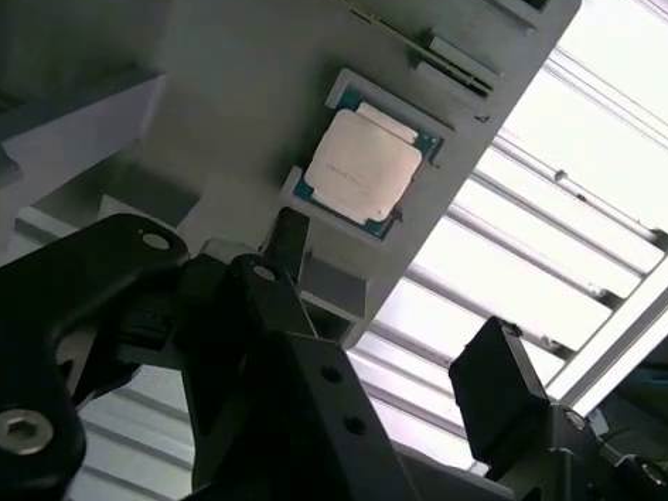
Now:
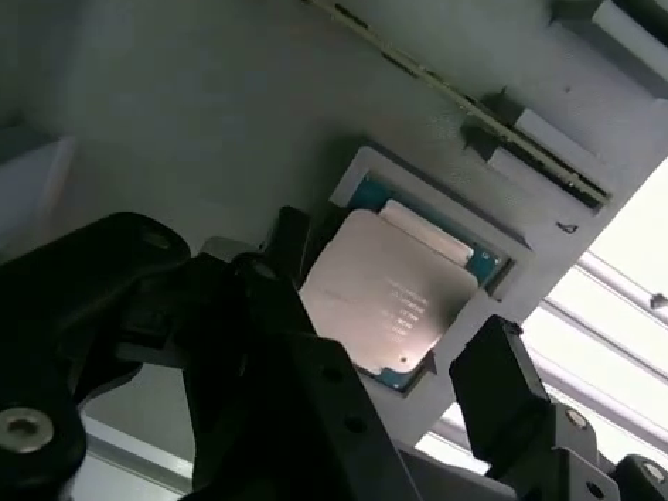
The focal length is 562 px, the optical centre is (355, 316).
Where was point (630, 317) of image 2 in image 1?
[541, 187]
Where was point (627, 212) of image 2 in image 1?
[524, 109]
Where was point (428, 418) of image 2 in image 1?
[402, 263]
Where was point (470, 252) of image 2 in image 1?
[416, 135]
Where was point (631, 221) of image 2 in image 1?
[528, 114]
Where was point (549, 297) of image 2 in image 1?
[476, 170]
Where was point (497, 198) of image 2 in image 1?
[433, 101]
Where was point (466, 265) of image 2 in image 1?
[413, 143]
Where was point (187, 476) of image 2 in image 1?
hidden
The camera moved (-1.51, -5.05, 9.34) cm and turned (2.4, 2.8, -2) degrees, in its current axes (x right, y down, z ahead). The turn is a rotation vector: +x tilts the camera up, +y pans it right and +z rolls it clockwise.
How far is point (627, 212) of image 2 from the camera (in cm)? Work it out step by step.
Match in image 1: (524, 109)
Lens distortion: small
Corrected for the turn = (524, 109) rotated by (-2.4, -2.8, 2) degrees = (499, 143)
Shift in x = 499 − 627 = -128 px
Pixels from centre = 499 − 355 = 144 px
Depth = (focal length × move right − pixels from centre × move ahead) / shift = (562 × (-1.51) − 144 × 9.34) / (-128) = (-848.62 − 1344.96) / (-128) = -2193.58 / (-128) = 17.1 cm
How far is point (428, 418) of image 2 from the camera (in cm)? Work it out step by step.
Match in image 1: (402, 263)
Lens distortion: small
Corrected for the turn = (402, 263) rotated by (-2.4, -2.8, 2) degrees = (376, 288)
Shift in y = 288 − 418 = -130 px
Pixels from centre = 288 − 316 = -28 px
Depth = (focal length × move down − pixels from centre × move ahead) / shift = (562 × (-5.05) − (-28) × 9.34) / (-130) = (-2838.1 − (-261.52)) / (-130) = -2576.58 / (-130) = 19.8 cm
